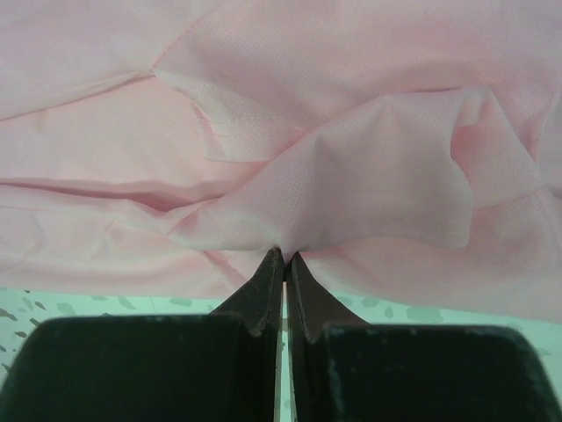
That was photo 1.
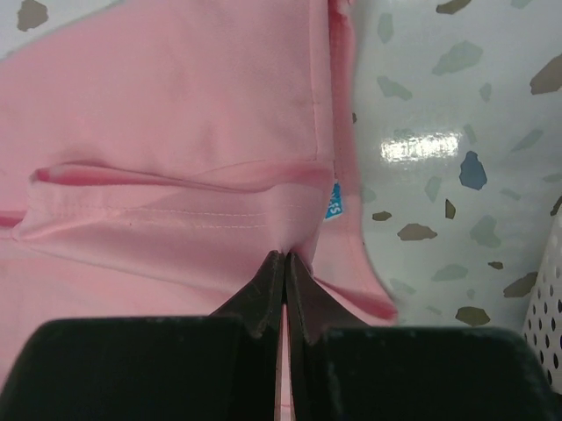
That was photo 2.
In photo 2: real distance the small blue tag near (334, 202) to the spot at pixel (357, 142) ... 0.035 m
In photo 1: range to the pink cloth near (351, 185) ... 0.158 m
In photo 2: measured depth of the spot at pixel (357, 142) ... 0.179 m
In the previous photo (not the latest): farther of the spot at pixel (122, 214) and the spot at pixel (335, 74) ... the spot at pixel (122, 214)
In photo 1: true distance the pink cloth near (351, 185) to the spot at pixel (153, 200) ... 0.122 m
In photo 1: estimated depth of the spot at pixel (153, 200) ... 0.209 m
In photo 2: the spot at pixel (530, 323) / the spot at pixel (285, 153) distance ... 0.177 m
